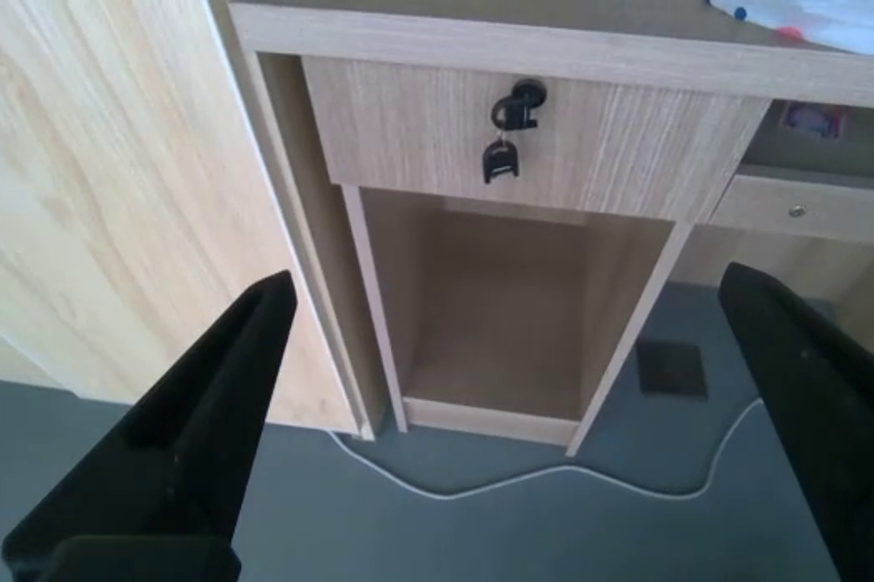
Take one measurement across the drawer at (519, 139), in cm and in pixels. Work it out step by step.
Real size ~ 29.2 cm
Edge pixels: (316, 119), (738, 161)
Apparent size = sqrt((738 - 316)**2 + (161 - 119)**2) = 424 px
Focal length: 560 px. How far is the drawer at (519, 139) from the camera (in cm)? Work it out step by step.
Depth = focal length * real size / apparent size = 560 * 29.2 / 424 = 38.6 cm
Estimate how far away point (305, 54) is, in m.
0.33
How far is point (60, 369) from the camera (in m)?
0.77
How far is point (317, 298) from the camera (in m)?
0.55
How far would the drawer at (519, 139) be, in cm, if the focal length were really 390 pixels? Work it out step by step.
Depth = focal length * real size / apparent size = 390 * 29.2 / 424 = 26.9 cm
